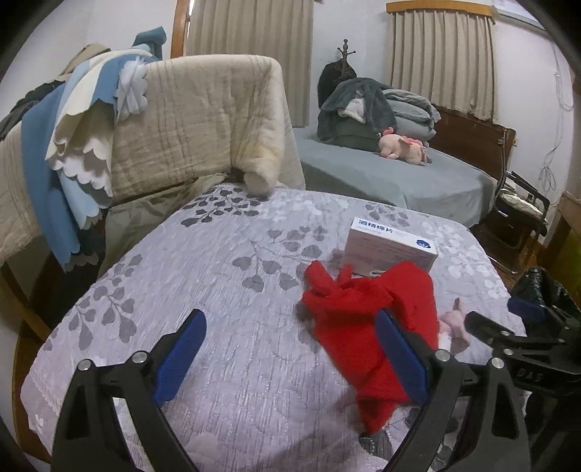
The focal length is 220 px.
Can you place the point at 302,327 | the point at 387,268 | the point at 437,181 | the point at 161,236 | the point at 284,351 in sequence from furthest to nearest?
the point at 437,181
the point at 161,236
the point at 387,268
the point at 302,327
the point at 284,351

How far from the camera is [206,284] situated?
227 millimetres

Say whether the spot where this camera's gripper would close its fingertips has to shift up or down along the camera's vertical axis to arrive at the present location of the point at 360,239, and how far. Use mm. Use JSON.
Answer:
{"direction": "up", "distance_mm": 43}

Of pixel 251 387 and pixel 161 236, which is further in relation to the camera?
pixel 161 236

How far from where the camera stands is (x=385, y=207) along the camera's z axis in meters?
0.39

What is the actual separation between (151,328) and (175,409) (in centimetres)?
8.5

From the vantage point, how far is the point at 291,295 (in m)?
0.22

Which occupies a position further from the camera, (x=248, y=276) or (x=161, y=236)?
(x=161, y=236)

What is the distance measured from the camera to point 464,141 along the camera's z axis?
64.29 inches

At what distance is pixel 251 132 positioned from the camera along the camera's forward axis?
0.41 m

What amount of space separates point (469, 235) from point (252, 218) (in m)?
0.42

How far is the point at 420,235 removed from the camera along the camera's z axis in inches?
13.16

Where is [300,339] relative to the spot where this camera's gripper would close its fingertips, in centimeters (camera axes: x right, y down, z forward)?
(0.9, 4.5, 5.1)

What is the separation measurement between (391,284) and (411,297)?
0.02 metres

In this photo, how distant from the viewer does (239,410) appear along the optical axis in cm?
12.6

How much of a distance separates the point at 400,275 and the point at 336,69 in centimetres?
304.3

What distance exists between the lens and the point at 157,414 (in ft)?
0.13

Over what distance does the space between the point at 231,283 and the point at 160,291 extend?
0.08 m

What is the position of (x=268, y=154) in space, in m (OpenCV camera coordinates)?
(-0.041, -0.169, 0.383)

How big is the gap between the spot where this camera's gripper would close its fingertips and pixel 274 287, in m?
0.10

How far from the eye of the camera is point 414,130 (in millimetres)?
1125

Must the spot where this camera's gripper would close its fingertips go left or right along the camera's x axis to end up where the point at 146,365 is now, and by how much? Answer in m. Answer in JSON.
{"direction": "left", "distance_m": 0.053}

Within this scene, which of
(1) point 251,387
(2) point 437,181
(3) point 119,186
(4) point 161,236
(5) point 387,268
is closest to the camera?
(1) point 251,387

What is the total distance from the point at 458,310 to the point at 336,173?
733mm

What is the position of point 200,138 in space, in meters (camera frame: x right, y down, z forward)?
(-0.181, -0.219, 0.385)

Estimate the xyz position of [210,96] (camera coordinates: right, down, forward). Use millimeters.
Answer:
(-157, -294, 340)
